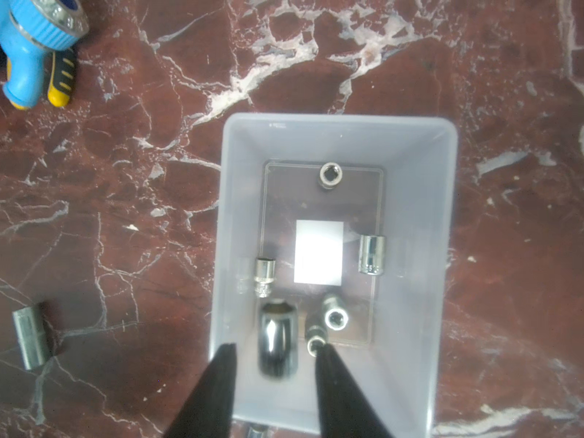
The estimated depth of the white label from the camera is 7 in.
